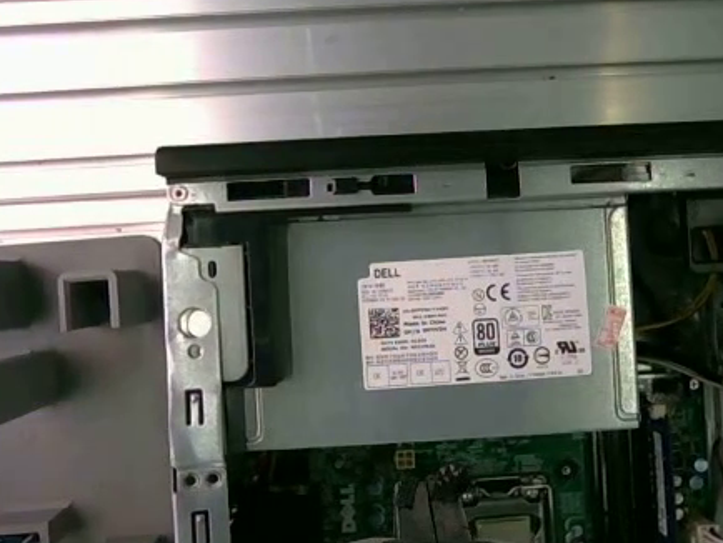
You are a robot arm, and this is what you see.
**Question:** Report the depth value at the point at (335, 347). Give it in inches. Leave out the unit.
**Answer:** 8.8

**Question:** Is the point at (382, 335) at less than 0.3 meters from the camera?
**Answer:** Yes.

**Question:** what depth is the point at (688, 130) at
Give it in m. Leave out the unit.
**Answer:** 0.209

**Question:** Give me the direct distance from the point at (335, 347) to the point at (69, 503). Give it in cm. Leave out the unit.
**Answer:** 24.1

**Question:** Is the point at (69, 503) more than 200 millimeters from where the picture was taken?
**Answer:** Yes.

